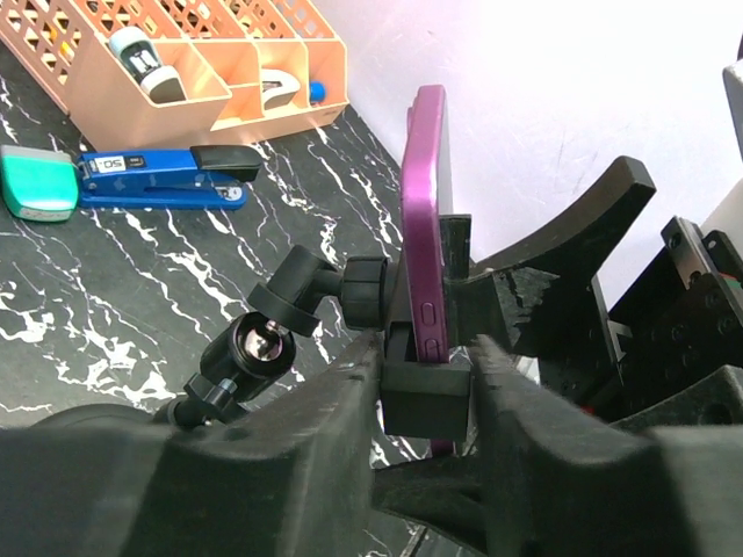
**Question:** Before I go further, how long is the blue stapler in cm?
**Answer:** 14.1 centimetres

